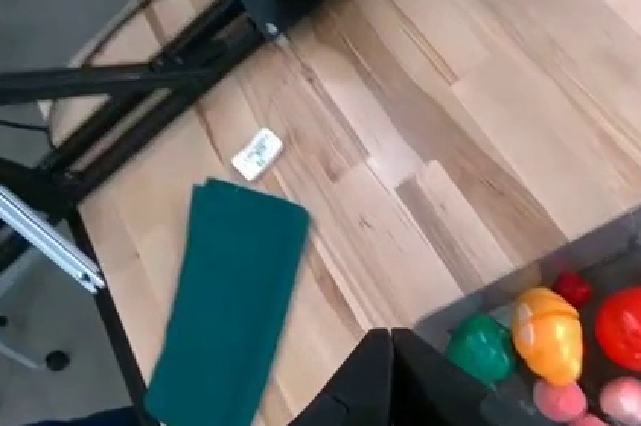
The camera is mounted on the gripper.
**If this photo were flipped horizontally, which side would the produce be on, right or left?**
left

**If the produce were shoved to the left across the picture, would it head toward the middle or the edge?**
the middle

